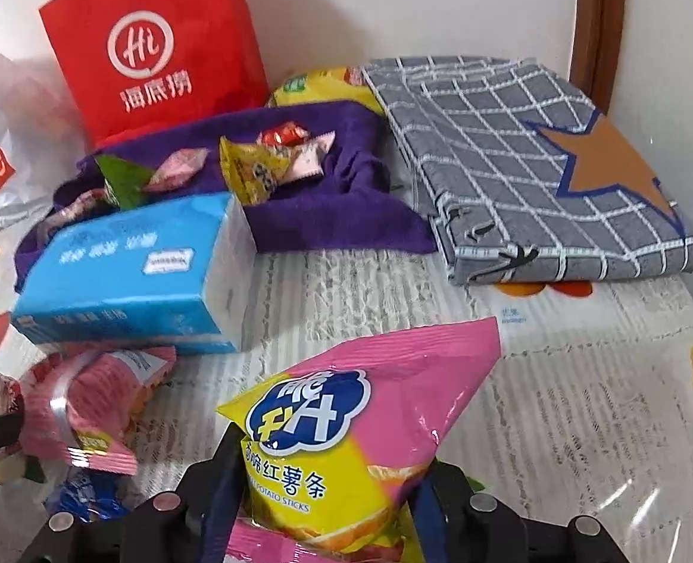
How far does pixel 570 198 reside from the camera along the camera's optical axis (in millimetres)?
258

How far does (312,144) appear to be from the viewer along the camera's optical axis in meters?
0.318

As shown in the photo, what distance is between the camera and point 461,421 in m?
0.165

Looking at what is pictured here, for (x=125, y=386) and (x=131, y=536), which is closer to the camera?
(x=131, y=536)

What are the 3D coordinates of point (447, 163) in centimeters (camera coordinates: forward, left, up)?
(24.2, -7.0, 8.4)

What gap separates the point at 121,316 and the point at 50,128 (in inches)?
15.53

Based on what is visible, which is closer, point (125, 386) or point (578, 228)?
point (125, 386)

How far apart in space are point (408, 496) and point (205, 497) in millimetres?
52

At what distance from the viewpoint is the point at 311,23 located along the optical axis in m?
0.400

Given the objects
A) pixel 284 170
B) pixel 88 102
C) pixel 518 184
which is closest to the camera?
pixel 518 184

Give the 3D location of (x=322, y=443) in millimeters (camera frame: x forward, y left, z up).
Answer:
(82, 5, -39)

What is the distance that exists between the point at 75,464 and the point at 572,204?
1.205 feet

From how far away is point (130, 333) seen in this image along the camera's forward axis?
0.578 feet

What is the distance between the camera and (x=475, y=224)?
20.7 cm

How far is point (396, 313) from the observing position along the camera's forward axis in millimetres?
212

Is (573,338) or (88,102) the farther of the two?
(88,102)

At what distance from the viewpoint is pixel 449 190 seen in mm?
223

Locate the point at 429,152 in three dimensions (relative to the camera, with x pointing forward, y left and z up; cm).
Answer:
(24.8, -5.9, 9.4)

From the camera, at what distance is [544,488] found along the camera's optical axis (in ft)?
0.443

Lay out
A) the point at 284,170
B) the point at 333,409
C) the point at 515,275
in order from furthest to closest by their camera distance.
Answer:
the point at 284,170, the point at 515,275, the point at 333,409

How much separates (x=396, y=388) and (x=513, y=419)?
0.109 m

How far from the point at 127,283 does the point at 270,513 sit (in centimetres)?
14.0

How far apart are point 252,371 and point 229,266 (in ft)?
0.192
